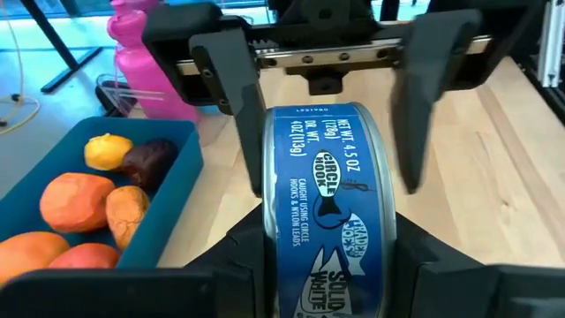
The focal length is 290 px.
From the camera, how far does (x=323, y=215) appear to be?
0.076 m

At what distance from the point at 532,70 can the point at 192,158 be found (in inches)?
24.62

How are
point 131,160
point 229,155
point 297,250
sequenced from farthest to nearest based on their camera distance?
point 229,155 → point 131,160 → point 297,250

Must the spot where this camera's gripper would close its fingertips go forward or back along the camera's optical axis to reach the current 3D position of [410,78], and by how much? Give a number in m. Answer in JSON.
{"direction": "forward", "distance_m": 0.025}

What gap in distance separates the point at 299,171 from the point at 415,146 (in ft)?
0.246

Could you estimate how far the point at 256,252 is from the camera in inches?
2.68

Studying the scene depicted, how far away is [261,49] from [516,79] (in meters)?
0.576

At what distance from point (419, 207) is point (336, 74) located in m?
0.247

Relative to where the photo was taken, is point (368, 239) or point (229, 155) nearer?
point (368, 239)

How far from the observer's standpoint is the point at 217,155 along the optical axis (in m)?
0.443

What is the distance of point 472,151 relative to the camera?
40.3 centimetres

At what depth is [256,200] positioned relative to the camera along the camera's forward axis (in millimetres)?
376

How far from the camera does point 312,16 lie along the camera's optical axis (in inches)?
5.55

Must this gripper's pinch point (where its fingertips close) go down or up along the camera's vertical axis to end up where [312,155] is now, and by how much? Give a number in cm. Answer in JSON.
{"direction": "up", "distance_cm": 2.1}

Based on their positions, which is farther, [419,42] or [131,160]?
[131,160]

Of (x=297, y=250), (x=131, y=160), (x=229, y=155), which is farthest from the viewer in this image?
(x=229, y=155)

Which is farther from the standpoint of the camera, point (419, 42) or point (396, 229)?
point (419, 42)

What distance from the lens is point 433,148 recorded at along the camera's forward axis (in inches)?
16.29

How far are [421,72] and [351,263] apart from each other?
0.104 m

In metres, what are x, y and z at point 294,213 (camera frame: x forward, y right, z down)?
(0.076, 0.003, 0.014)

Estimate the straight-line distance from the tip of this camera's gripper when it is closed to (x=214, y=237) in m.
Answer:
0.262

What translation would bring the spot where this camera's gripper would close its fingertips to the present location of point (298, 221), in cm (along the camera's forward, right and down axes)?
(-3.4, -0.6, -0.3)

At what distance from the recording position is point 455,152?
0.404 metres

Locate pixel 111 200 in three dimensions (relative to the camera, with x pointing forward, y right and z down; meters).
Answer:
(0.319, -0.195, 0.044)

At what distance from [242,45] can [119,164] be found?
0.342 metres

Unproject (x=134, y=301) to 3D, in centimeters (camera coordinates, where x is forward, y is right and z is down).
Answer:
(3.7, -2.0, 1.8)

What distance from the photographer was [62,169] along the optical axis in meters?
0.401
